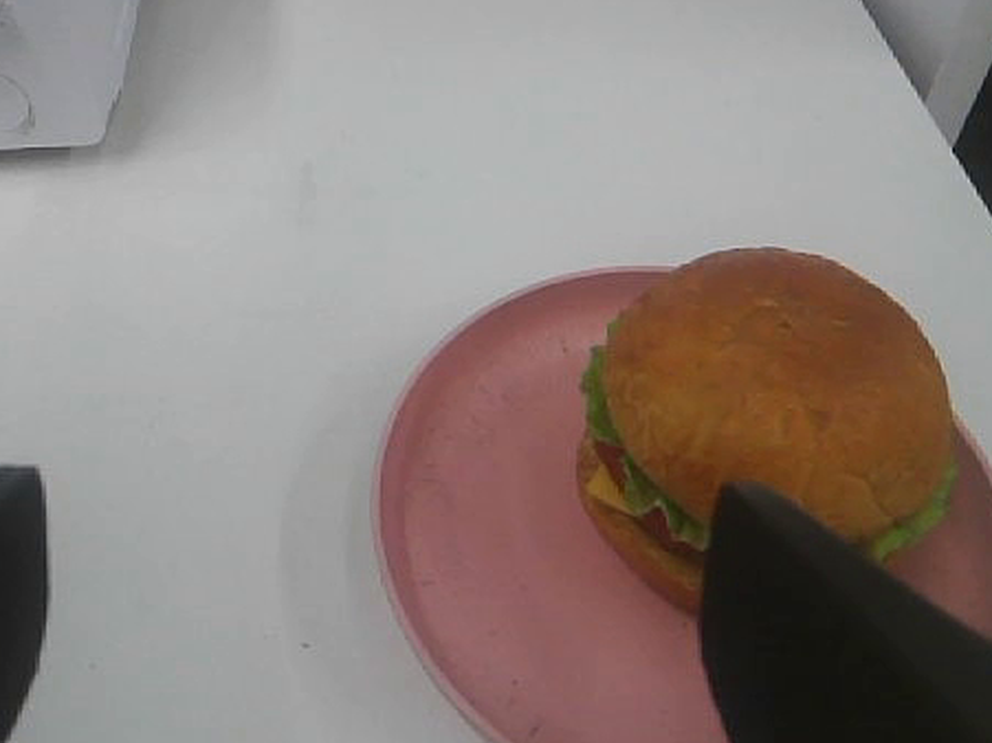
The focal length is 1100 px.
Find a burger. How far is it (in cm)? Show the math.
Pixel: (773, 405)
Edges: (578, 465), (942, 372)
Size in the image = sqrt((942 - 578)^2 + (465 - 372)^2) = 376 px
Real size: about 10.5 cm
Distance = focal length * real size / size in the image = 1100 * 10.5 / 376 = 30.7 cm
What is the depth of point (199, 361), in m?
0.446
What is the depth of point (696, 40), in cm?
55.7
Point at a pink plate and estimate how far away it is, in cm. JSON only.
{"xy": [498, 548], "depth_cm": 35.5}
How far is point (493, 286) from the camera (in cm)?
45.9
